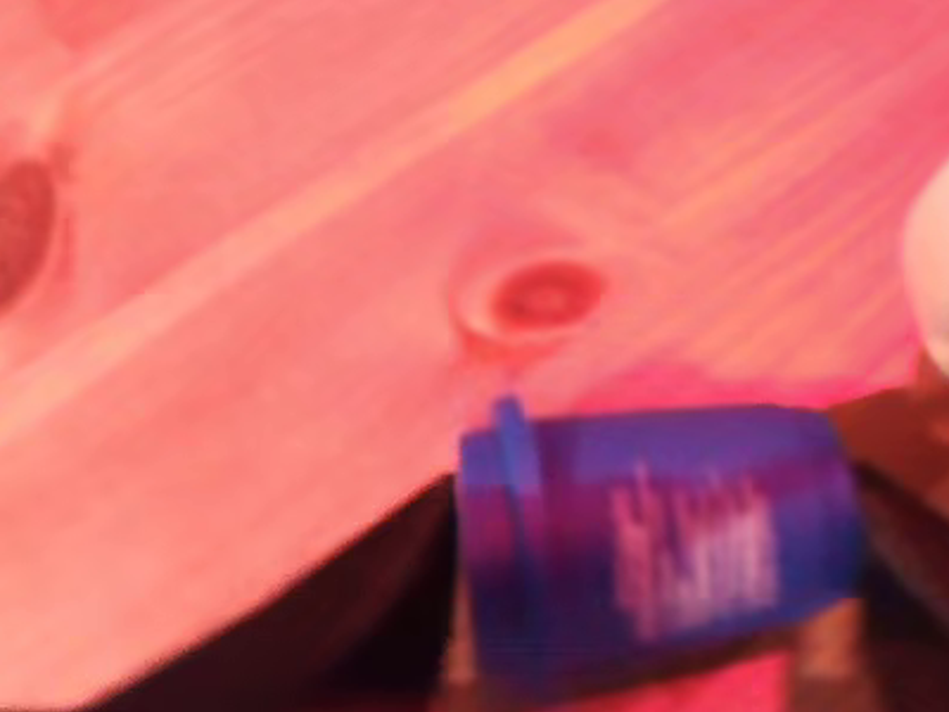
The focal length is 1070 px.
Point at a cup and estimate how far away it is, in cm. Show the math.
Pixel: (625, 539)
Endpoints: (461, 549), (862, 549)
Apparent size = 862 - 461 = 401 px
True size ≈ 4.2 cm
Distance = focal length × true size / apparent size = 1070 × 4.2 / 401 = 11.2 cm
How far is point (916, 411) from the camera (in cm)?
14.7
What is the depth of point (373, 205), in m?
0.17
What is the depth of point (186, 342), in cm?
15.6
